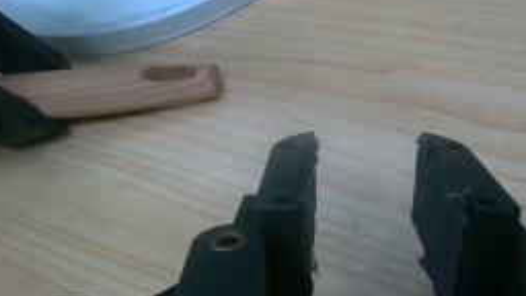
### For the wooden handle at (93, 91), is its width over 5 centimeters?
No.

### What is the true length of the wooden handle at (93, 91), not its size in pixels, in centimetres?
About 8.0 centimeters.

